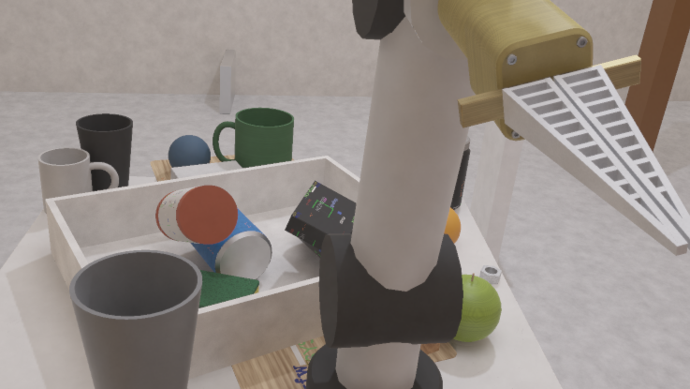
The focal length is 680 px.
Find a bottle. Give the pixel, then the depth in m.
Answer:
(198, 215), 0.706 m

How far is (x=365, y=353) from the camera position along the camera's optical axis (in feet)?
1.99

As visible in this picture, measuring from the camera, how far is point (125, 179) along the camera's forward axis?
3.371ft

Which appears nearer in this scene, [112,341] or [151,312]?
[112,341]

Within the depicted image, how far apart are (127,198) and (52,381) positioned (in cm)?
28.3

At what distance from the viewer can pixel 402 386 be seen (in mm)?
628

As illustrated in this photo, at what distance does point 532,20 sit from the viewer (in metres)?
0.33

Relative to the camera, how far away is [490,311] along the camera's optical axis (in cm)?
73.9

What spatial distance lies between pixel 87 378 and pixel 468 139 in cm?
63.6

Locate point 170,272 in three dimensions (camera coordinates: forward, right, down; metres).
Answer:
(0.477, -0.121, 0.054)

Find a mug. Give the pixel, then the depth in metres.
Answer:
[257,138], 1.044 metres

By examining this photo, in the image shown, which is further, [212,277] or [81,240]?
[81,240]

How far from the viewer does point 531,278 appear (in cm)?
244.1

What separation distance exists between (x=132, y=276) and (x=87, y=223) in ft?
1.43

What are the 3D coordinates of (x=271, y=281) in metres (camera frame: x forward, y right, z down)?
(0.848, -0.090, 0.108)

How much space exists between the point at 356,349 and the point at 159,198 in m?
0.42

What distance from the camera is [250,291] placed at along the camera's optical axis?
0.77 m

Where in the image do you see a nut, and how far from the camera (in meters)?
(491, 274), 0.889 meters

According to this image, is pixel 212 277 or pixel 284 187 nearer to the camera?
pixel 212 277

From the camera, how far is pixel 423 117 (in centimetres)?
48.0

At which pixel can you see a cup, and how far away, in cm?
[107, 146], 97.8 cm
